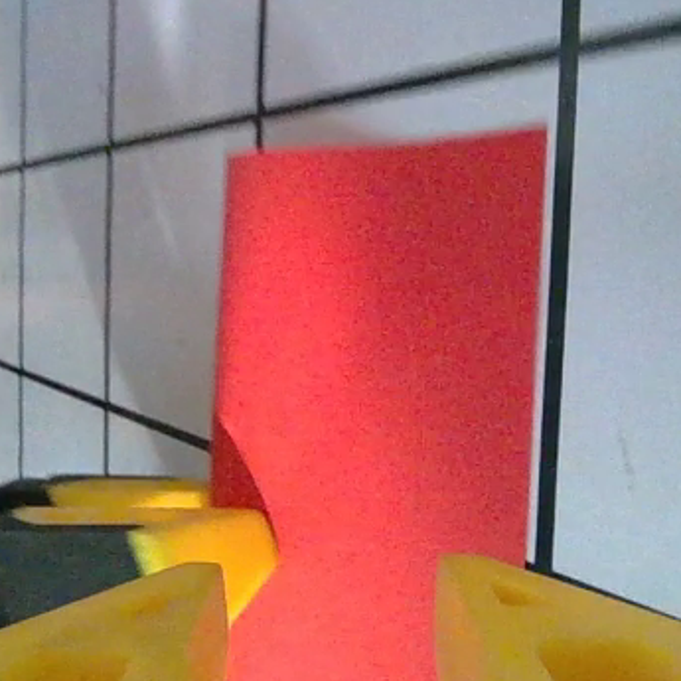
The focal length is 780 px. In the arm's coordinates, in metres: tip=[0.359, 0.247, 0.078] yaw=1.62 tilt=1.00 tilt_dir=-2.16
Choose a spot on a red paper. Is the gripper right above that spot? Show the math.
Red paper: at (378, 332)
Going straight down, the gripper lands at: (634, 517)
Error right in the image ~ -0.060 m
Error up in the image ~ 0.035 m
Image right, in the arm's axes = (cos(yaw), sin(yaw)) = (cos(1.62), sin(1.62)) = (-0.049, 0.999)
Image up, in the arm's axes = (-sin(yaw), cos(yaw)) = (-0.999, -0.049)
Move = error right * image right + error up * image up = -0.060 * (-0.049, 0.999) + 0.035 * (-0.999, -0.049) = (-0.032, -0.062) m
New position = tip + move = (0.359, 0.247) + (-0.032, -0.062) = (0.327, 0.185) m
Length of the move = sqrt((-0.032)**2 + (-0.062)**2) = 0.070 m
Lined up (within 0.02 m)? 0.070 >= 0.02, so no
